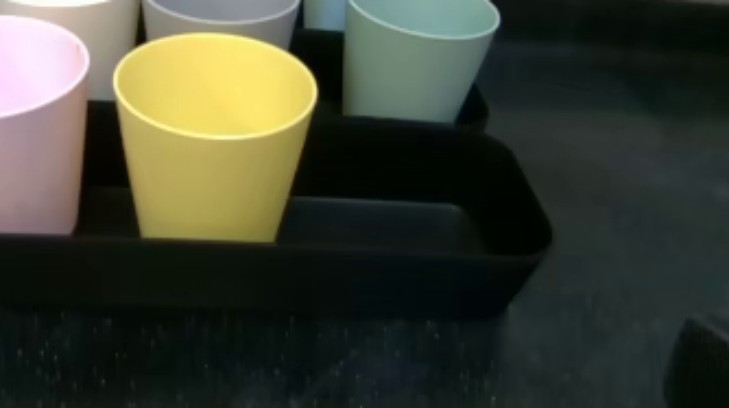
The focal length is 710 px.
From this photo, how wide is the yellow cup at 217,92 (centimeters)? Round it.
6 cm
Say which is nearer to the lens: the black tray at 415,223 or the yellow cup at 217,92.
The yellow cup
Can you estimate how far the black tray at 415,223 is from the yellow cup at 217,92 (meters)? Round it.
0.12 m
